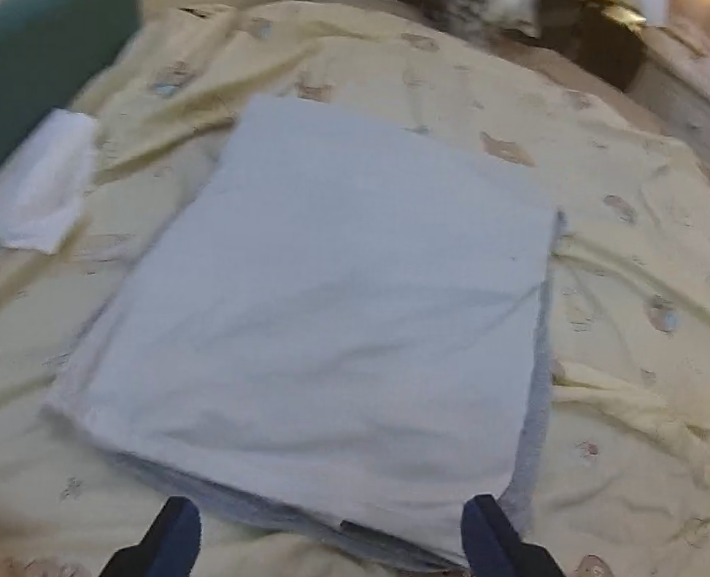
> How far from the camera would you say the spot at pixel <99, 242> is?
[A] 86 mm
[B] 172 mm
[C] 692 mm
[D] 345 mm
[D]
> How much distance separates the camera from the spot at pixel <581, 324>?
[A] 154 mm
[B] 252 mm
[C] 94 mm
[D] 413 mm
[D]
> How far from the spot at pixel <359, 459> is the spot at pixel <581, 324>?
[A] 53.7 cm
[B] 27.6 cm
[B]
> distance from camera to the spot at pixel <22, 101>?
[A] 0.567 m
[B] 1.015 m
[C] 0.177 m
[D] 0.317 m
[D]
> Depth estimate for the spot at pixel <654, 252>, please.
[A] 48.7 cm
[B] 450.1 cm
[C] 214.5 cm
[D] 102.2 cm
[A]
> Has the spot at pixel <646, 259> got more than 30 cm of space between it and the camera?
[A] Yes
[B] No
[A]
